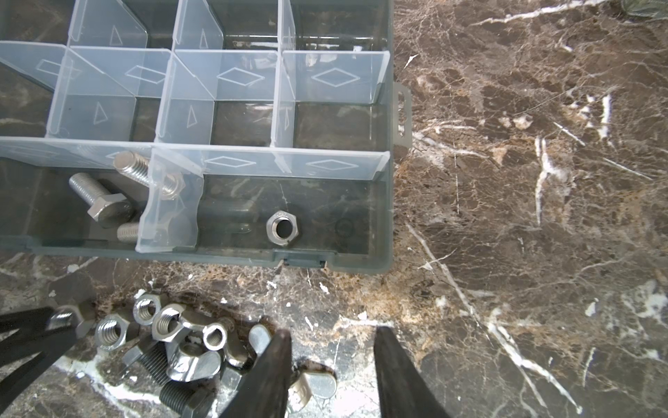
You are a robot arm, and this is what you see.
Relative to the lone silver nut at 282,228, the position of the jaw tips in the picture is lower.
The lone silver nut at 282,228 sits 0.110 metres from the gripper's fingertips.
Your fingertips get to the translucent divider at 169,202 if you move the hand 0.109 metres left, 0.019 metres up and 0.082 metres forward.
